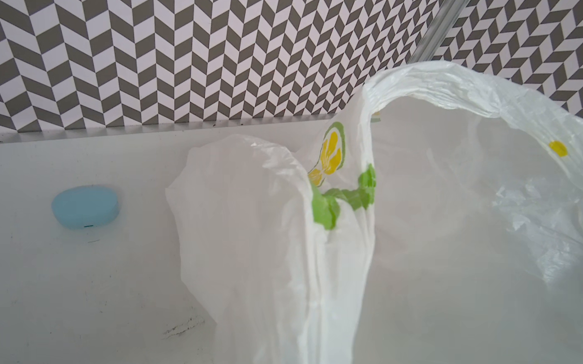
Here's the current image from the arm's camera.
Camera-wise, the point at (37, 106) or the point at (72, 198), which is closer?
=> The point at (72, 198).
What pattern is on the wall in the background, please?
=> A grey and white chevron pattern
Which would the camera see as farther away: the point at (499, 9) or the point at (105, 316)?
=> The point at (499, 9).
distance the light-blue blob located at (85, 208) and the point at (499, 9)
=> 76.2 cm.
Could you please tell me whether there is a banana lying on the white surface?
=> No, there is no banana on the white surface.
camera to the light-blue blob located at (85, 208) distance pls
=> 30.2 cm.
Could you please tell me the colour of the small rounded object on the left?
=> The small rounded object is light blue.
